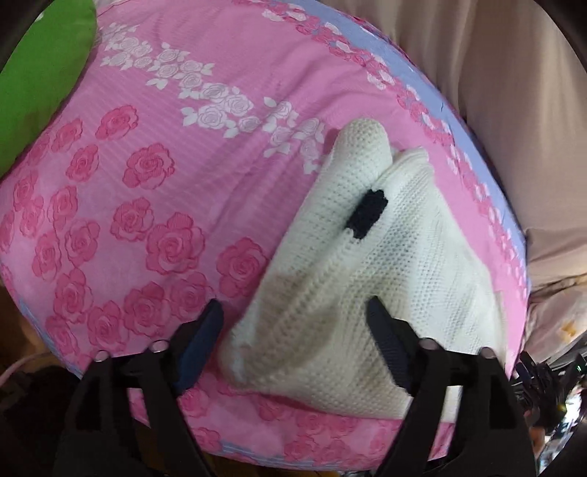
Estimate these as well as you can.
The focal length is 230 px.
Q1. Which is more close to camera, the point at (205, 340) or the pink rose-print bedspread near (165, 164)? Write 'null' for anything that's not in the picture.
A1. The point at (205, 340).

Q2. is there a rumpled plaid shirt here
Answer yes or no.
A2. No.

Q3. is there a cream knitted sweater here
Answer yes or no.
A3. Yes.

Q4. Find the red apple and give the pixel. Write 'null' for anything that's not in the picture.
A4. null

